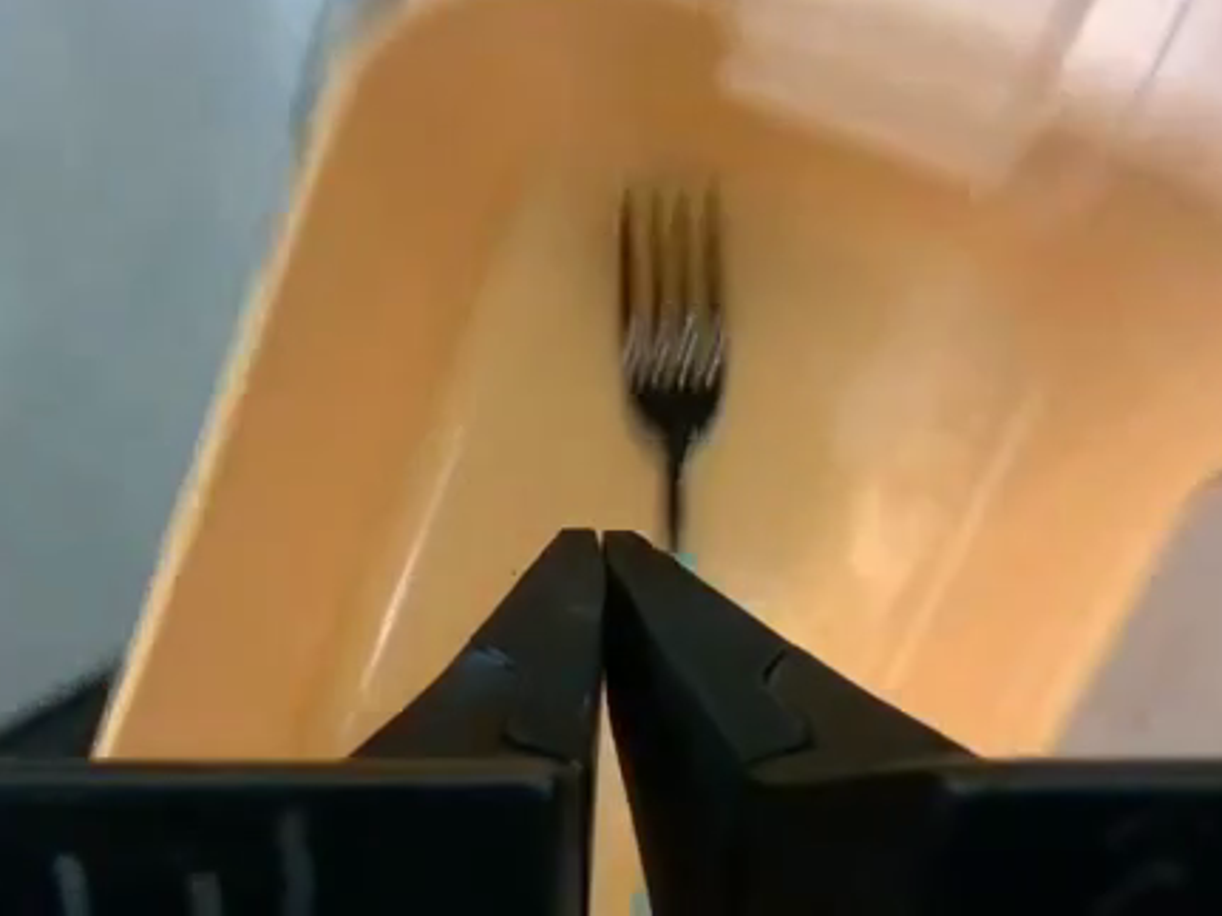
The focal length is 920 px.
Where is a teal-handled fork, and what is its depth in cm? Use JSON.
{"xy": [673, 361], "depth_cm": 20.1}
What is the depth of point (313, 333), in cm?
15.6
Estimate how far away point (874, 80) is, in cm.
19.2
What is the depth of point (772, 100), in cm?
19.6
